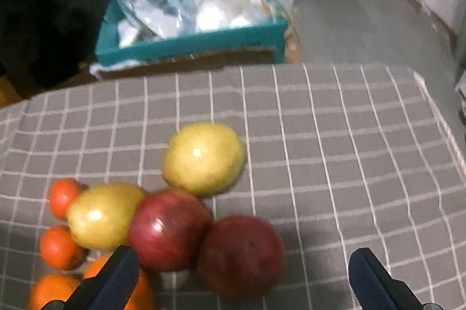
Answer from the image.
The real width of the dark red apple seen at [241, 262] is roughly 66 mm.
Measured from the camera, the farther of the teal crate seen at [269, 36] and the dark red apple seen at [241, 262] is the teal crate.
